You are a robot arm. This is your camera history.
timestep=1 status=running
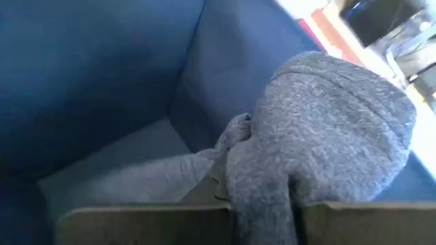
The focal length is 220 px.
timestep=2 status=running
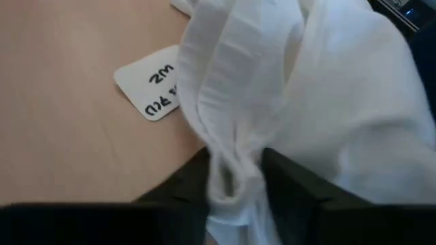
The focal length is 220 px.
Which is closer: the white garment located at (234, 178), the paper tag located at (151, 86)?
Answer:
white garment
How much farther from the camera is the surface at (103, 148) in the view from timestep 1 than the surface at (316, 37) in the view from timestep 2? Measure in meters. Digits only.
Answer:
0.187
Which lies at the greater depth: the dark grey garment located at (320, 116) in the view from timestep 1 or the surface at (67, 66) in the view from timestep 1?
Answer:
surface at (67, 66) in the view from timestep 1
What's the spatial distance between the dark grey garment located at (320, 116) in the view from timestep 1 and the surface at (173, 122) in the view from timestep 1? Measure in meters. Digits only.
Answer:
0.305
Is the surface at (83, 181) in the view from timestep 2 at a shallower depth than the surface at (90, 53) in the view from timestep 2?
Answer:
Yes
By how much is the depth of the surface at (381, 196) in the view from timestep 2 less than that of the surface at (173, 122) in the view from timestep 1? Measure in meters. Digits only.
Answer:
0.257
